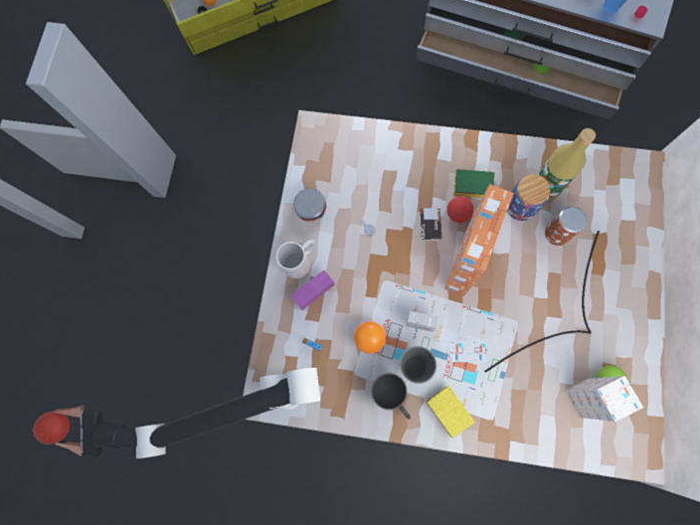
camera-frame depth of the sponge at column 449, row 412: 4 ft
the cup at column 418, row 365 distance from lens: 4 ft
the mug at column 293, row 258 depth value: 5 ft
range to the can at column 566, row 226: 4 ft
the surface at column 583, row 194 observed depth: 5 ft
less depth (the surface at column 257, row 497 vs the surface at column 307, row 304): the surface at column 307, row 304
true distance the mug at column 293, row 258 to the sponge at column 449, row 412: 2 ft
